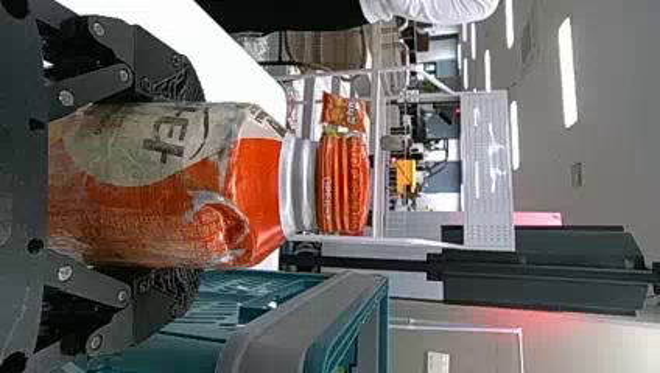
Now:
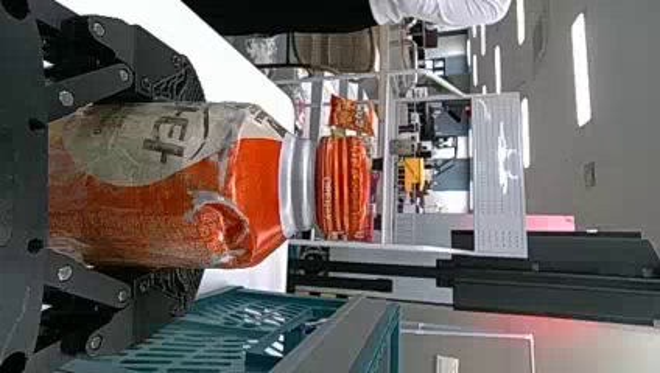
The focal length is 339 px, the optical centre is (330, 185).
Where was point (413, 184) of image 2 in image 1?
[404, 185]
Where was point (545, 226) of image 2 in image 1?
[533, 221]
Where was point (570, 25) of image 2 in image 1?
[557, 31]
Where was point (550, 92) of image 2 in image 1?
[538, 94]
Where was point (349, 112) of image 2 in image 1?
[341, 109]
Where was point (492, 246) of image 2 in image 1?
[481, 240]
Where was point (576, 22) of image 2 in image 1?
[563, 28]
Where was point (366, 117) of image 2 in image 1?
[358, 114]
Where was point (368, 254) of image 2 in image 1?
[360, 249]
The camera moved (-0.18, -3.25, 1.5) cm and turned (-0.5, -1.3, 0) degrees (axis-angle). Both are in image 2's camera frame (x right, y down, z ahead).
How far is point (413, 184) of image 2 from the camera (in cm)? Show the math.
Match in image 1: (404, 185)
Lens distortion: small
Corrected for the turn = (404, 185) rotated by (0.5, 1.3, 0) degrees = (412, 182)
Parallax in y = 182 − 184 = -2 px, too small to triangulate
Depth by eye ≈ 788.5 cm
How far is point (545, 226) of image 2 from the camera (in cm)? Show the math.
Match in image 1: (533, 221)
Lens distortion: small
Corrected for the turn = (533, 221) rotated by (0.5, 1.3, 0) degrees = (543, 218)
Parallax in y = 218 − 226 = -8 px, too small to triangulate
Depth by eye ≈ 186.4 cm
